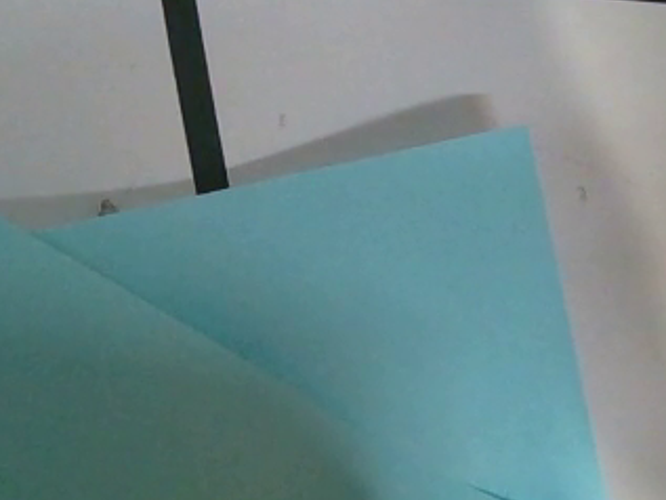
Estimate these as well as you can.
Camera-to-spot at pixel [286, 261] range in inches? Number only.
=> 3.6
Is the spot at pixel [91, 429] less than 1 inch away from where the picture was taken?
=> Nope.
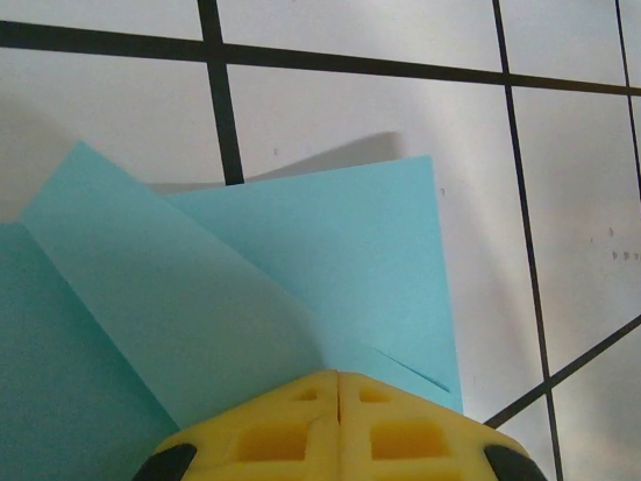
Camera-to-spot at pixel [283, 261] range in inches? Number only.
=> 3.5
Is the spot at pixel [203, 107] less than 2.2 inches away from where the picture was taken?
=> Nope.
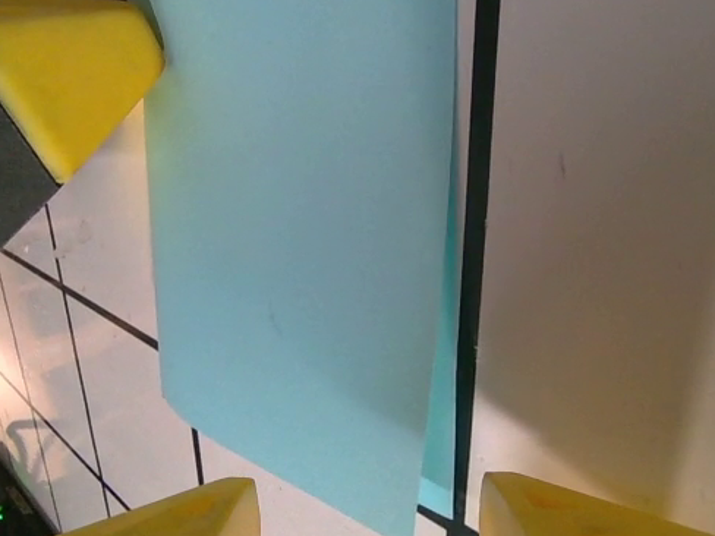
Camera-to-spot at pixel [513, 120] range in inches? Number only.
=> 3.3
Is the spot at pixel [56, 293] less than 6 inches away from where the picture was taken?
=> Nope.
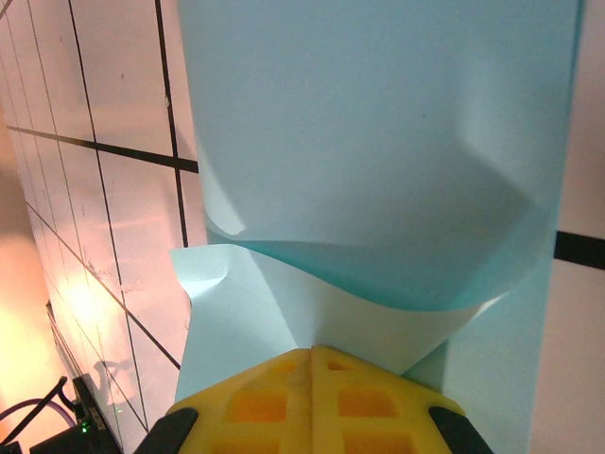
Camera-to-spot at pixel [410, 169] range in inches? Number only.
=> 2.5
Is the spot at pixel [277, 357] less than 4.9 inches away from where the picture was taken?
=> Yep.
